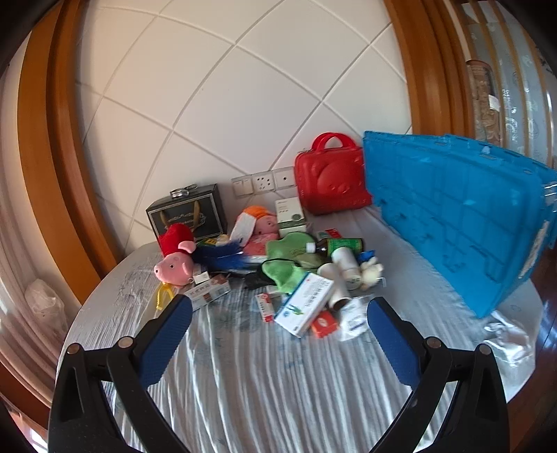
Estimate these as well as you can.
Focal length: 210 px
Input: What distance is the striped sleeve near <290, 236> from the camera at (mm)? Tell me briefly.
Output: There isn't a striped sleeve in this view.
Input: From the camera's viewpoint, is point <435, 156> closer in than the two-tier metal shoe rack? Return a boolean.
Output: I can't answer that: there isn't a two-tier metal shoe rack in the photo.
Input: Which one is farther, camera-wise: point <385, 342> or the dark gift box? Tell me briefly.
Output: The dark gift box, by depth.
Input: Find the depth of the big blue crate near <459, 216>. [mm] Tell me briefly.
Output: 260 mm.
